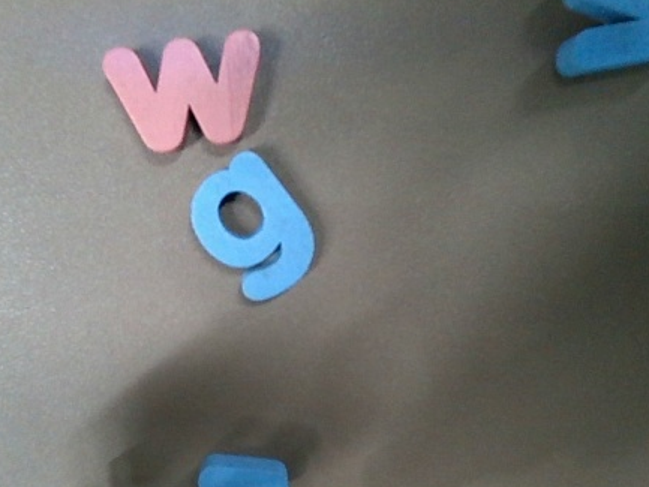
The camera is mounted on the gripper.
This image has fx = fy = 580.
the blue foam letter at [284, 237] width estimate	2.3 cm.
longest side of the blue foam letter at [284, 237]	3.2 cm.
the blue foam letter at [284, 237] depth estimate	13.7 cm.
